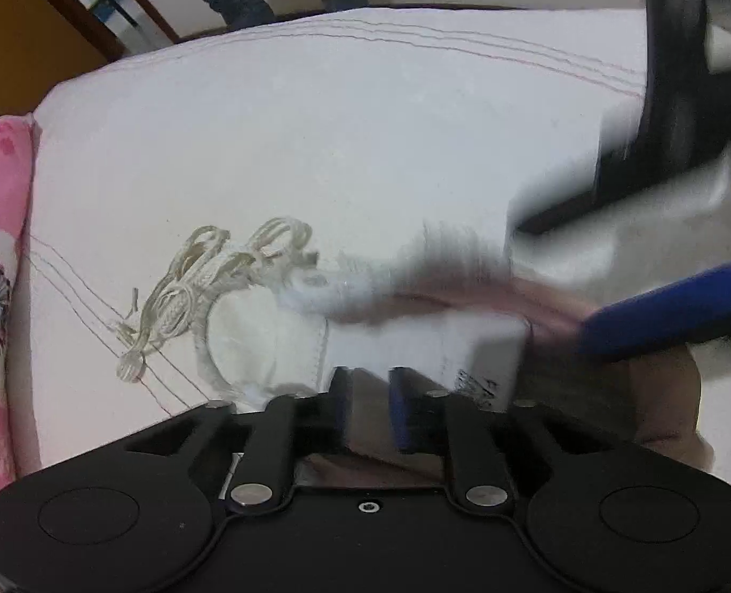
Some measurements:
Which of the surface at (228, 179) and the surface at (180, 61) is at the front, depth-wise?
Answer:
The surface at (228, 179)
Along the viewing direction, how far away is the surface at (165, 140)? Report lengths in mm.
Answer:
376 mm
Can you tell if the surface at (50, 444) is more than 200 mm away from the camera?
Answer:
Yes
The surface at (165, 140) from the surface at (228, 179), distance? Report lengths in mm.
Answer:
148 mm
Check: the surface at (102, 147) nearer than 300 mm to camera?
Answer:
No
